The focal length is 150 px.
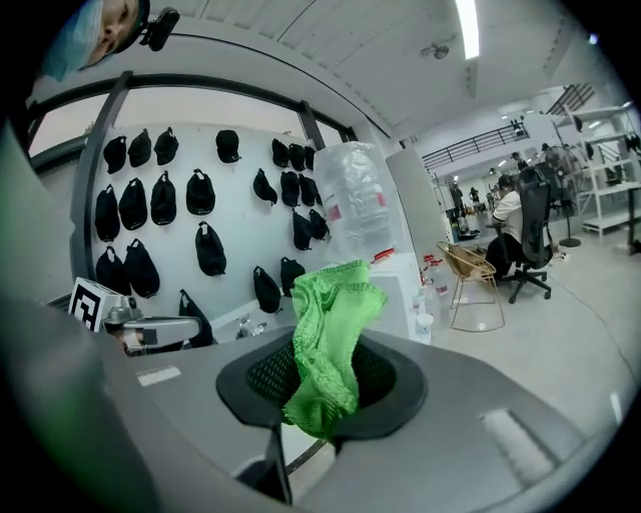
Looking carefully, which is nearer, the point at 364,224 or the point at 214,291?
the point at 364,224

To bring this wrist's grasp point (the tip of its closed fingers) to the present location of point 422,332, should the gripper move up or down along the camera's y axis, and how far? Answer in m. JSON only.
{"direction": "down", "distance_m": 0.310}

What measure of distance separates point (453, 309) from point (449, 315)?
12.4cm

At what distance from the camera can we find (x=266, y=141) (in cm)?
97.8

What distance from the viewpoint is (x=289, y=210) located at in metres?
1.045

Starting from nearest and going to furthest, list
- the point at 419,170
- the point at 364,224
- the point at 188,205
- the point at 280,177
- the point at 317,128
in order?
the point at 364,224 < the point at 188,205 < the point at 280,177 < the point at 317,128 < the point at 419,170

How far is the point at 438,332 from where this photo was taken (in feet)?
3.231

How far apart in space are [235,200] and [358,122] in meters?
2.243

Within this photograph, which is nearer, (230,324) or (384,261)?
(384,261)

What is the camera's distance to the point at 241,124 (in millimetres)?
864

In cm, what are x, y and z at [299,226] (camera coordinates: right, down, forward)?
(-14.8, -17.3, 98.2)

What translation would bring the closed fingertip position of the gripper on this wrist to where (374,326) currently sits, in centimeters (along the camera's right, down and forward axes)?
(21.1, 23.5, 43.9)

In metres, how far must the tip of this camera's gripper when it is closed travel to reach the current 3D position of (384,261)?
0.516

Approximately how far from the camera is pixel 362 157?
0.511 meters

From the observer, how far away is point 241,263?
768 mm

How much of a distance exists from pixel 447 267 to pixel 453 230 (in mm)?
1762

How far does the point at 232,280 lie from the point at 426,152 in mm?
7326

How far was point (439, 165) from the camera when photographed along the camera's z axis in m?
4.592

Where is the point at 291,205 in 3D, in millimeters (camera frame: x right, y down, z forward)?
(-217, -339, 1044)

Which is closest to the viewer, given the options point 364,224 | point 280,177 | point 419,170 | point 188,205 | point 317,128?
point 364,224

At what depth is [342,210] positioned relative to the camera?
54.5 cm

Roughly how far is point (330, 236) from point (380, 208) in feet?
2.511

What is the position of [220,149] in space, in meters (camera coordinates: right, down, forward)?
(-0.617, -0.629, 0.712)

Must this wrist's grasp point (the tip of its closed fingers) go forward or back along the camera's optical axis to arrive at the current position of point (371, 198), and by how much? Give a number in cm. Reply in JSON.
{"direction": "forward", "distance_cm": 40.8}

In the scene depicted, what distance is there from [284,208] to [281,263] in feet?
1.255

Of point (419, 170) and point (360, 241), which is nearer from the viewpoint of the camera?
point (360, 241)

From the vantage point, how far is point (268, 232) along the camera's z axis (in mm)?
908
